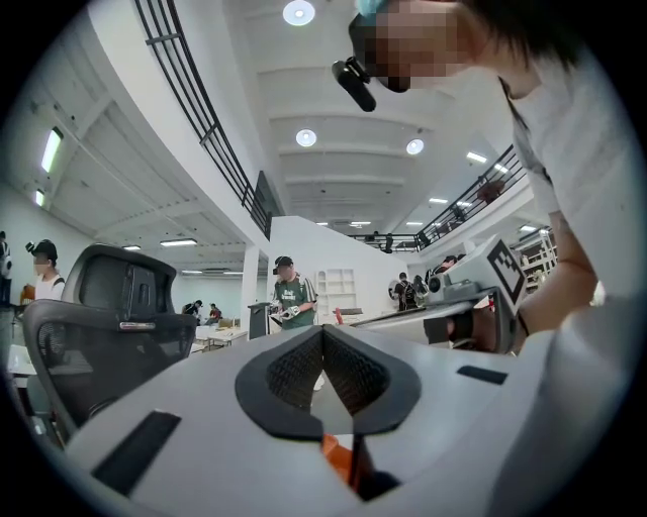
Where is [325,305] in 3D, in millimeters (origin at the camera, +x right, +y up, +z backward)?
(82, -1217, -3538)

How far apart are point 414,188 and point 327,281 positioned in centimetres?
488.8

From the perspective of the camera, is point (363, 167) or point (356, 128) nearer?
point (356, 128)

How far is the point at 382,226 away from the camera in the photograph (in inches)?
261.48

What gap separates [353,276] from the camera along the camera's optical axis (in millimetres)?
3866

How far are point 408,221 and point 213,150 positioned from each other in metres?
7.189

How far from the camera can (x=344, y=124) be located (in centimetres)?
336.6

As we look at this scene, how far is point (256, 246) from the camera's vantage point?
3.236 m

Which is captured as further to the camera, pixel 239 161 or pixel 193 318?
pixel 239 161

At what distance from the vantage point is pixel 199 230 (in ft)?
9.206

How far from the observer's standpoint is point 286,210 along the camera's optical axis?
5759 millimetres

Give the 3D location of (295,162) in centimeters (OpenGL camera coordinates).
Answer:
(-83.2, 299.6, -444.2)

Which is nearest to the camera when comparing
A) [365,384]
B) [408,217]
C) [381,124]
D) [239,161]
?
[365,384]

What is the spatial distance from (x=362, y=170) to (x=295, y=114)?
2.745 metres

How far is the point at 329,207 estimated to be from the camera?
6.208 m

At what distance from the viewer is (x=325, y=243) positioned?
4.113 metres

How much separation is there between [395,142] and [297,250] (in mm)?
4357
